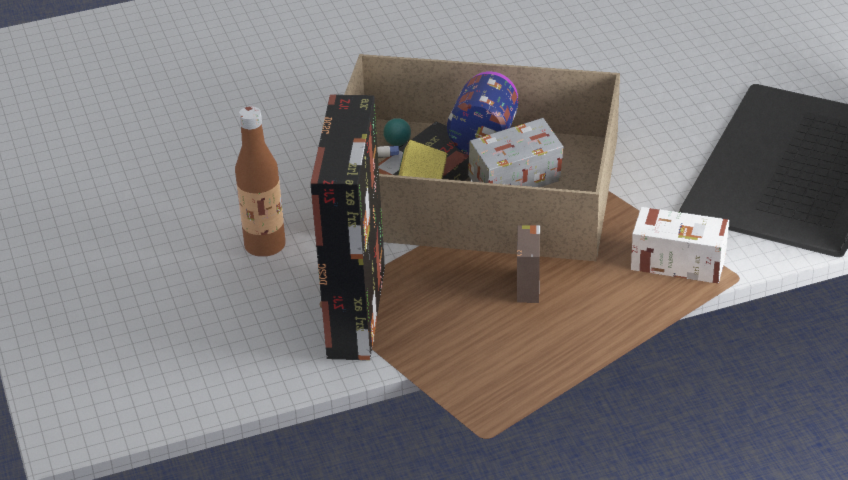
Question: With the gripper opened to 0.05 m, will the jar fit between the fingers? Return a boolean.
Answer: false

Question: Please report the distance between the lens and the jar.
Answer: 2.61 m

Question: What's the camera depth reading for the laptop?
Answer: 2.70 m

Question: How far does the box at (528, 264) lie from the point of view of this shot?
Answer: 2.46 m

